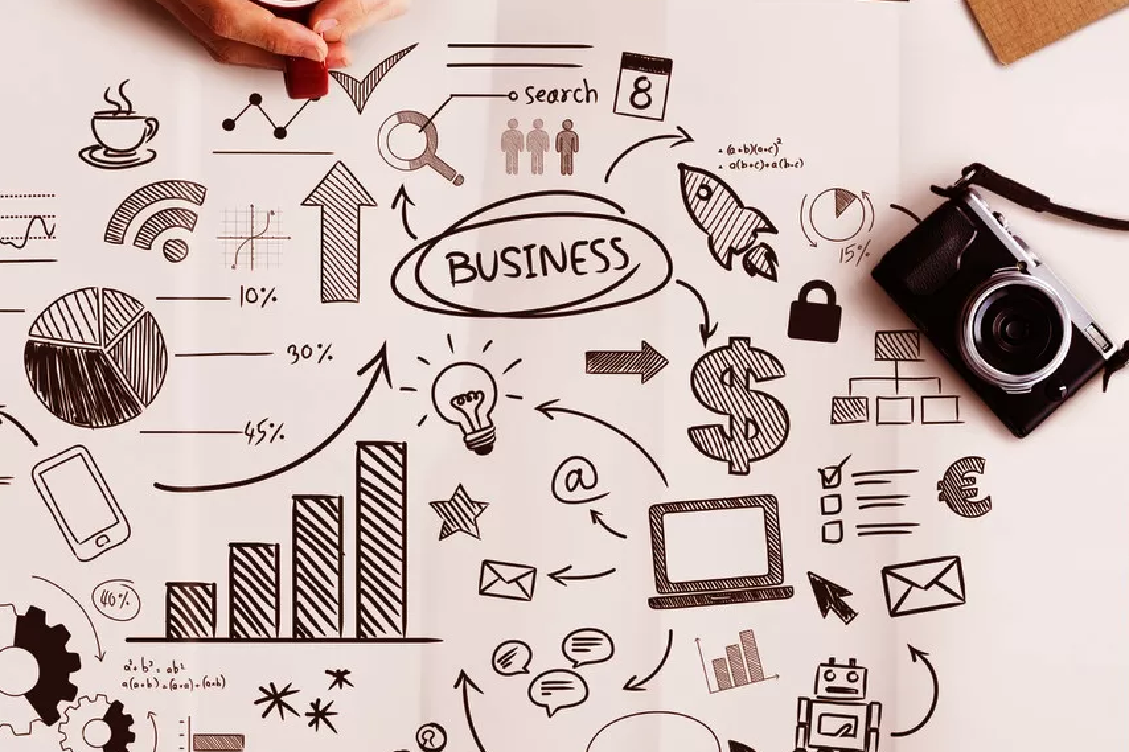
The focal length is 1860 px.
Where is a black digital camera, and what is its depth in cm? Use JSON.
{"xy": [992, 308], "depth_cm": 91.2}
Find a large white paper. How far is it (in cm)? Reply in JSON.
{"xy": [473, 456], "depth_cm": 92.5}
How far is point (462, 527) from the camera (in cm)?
92.5
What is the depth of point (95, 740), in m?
0.919
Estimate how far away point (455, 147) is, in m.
0.924
